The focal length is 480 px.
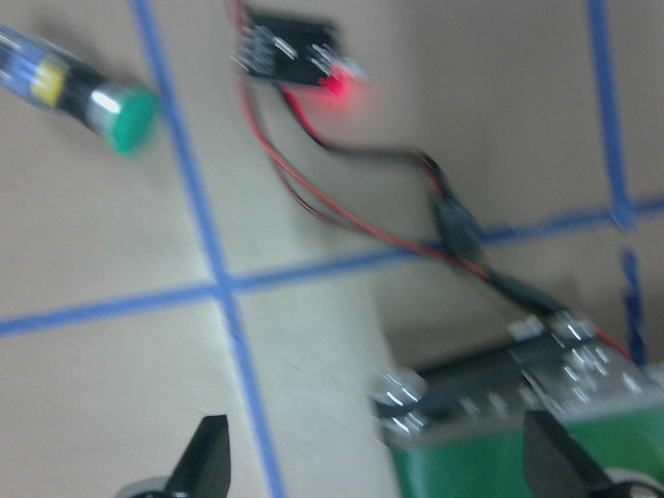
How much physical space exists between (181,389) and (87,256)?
0.102m

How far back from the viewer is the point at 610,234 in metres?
0.278

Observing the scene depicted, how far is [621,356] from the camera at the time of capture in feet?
0.950

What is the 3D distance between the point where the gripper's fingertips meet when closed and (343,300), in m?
0.137

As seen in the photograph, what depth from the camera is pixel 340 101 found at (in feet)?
0.894

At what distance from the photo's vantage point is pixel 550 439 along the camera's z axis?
12.6 cm

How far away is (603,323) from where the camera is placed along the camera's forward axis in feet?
0.941

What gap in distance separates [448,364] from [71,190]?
9.99 inches

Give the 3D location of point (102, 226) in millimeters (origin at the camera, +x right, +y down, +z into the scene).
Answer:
(-142, -15, 294)

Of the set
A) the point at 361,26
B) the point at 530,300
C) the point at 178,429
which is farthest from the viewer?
the point at 178,429

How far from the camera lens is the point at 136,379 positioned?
1.021ft

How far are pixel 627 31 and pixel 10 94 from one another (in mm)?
351

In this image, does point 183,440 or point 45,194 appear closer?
point 45,194

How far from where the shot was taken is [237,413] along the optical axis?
31.1 cm

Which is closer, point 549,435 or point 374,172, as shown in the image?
point 549,435

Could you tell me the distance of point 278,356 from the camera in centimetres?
30.3

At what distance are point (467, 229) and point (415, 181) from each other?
0.042 metres

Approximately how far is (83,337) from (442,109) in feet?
0.860

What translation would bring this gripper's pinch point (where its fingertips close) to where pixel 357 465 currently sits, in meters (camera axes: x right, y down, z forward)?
(0.002, 0.082, 0.152)

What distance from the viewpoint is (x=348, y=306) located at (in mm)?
294

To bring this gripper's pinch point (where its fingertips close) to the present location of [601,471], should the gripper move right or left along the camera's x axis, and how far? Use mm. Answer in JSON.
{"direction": "right", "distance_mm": 49}

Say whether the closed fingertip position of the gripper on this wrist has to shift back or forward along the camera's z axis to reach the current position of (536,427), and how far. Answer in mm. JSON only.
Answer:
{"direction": "back", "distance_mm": 25}

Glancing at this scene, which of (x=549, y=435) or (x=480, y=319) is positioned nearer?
(x=549, y=435)

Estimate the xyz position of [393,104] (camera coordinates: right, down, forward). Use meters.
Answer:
(0.033, -0.083, 0.271)

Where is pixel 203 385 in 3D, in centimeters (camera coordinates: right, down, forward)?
(-8.4, 8.6, 30.9)

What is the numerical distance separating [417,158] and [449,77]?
0.154ft

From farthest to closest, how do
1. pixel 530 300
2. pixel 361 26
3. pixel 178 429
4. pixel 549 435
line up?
pixel 178 429 > pixel 530 300 > pixel 361 26 > pixel 549 435
